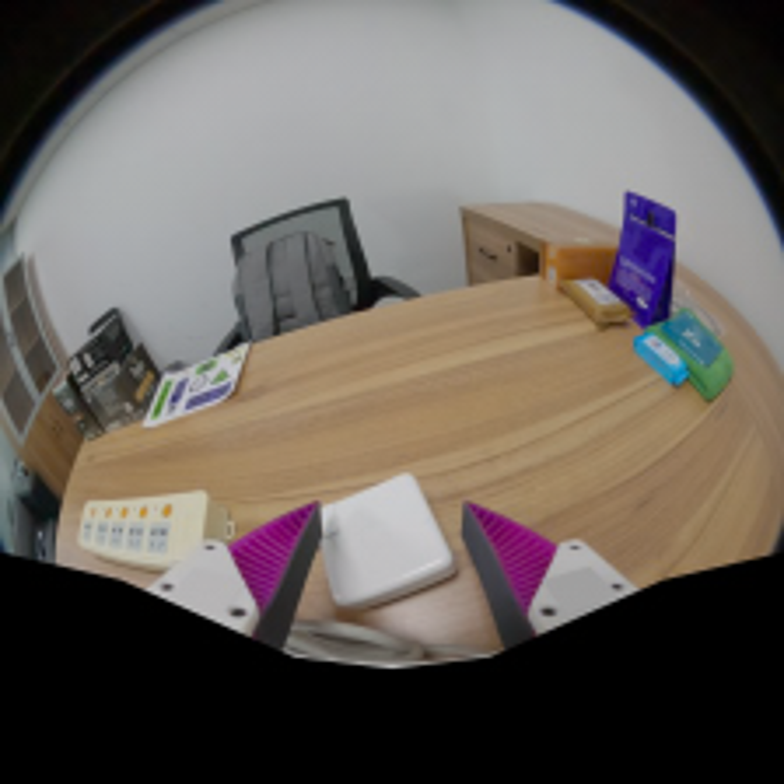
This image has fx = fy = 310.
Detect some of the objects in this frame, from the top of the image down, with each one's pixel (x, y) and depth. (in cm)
- black office chair: [334, 222], 85.2 cm
- wooden cabinet: [554, 243], 39.7 cm
- orange cardboard box: [593, 260], 38.7 cm
- gray backpack: [292, 281], 76.7 cm
- brown snack package: [593, 299], 33.9 cm
- white printed paper: [208, 383], 40.6 cm
- white square box: [383, 544], 17.6 cm

